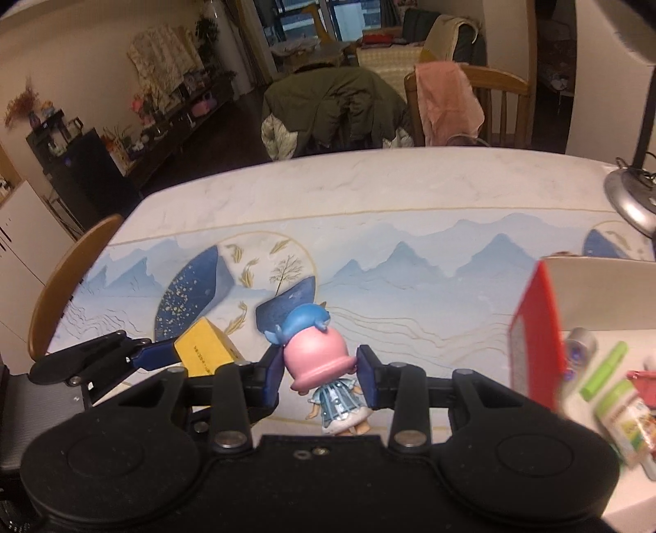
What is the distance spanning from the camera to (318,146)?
1.24 meters

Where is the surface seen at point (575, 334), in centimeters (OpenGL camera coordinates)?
(24.2, -5.2, -21.5)

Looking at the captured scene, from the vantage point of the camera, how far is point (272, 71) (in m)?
3.93

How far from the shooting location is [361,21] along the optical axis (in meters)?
3.22

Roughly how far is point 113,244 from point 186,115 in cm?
320.5

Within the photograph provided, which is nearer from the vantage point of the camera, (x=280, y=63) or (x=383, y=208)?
(x=383, y=208)

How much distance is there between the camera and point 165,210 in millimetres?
614

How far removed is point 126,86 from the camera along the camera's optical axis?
2215 mm

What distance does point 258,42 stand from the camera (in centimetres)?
352.6

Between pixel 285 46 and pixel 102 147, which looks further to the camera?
pixel 285 46

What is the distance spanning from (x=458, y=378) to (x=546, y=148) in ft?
7.94

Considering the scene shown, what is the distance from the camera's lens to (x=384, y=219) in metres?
0.42

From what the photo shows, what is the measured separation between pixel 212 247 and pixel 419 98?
852 mm

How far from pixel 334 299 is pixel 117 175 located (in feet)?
8.44

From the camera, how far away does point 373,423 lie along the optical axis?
251 millimetres

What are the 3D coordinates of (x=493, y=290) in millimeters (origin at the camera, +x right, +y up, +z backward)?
(194, -12, -309)

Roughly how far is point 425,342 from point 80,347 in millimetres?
304

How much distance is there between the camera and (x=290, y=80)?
3.417ft

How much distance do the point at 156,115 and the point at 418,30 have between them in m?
2.96

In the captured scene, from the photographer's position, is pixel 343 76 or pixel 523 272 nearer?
pixel 523 272

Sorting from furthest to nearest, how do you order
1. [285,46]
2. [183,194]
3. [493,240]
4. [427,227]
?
[285,46] > [183,194] > [427,227] > [493,240]

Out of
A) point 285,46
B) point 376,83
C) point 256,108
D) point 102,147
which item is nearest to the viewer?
point 376,83

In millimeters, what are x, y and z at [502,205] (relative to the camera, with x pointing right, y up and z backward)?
(264, 110, -384)
